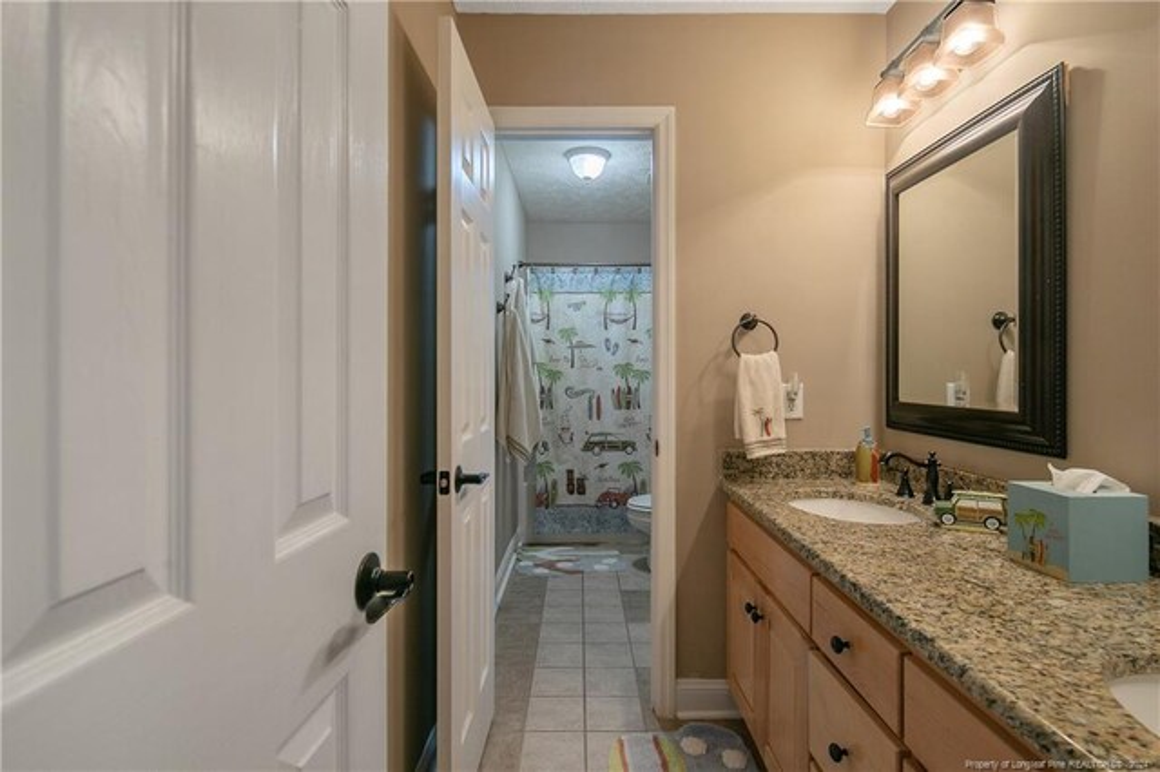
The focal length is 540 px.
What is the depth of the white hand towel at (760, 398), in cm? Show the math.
Edge pixels: (760, 352), (760, 457)
True size ~ 35.8 cm
Apparent size = 457 - 352 = 105 px
Distance = focal length * true size / apparent size = 540 * 35.8 / 105 = 184.1 cm
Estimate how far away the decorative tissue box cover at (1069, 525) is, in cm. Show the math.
Edge pixels: (1006, 531), (1148, 531)
True size ~ 25.3 cm
Apparent size = 1148 - 1006 = 142 px
Distance = focal length * true size / apparent size = 540 * 25.3 / 142 = 96.2 cm
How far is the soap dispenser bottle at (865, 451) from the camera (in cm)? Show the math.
Edge pixels: (866, 426), (867, 483)
True size ~ 19.2 cm
Apparent size = sqrt((867 - 866)**2 + (483 - 426)**2) = 57 px
Distance = focal length * true size / apparent size = 540 * 19.2 / 57 = 181.9 cm
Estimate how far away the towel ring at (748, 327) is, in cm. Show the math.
Edge pixels: (730, 338), (779, 338)
True size ~ 17.7 cm
Apparent size = 779 - 730 = 49 px
Distance = focal length * true size / apparent size = 540 * 17.7 / 49 = 195.1 cm
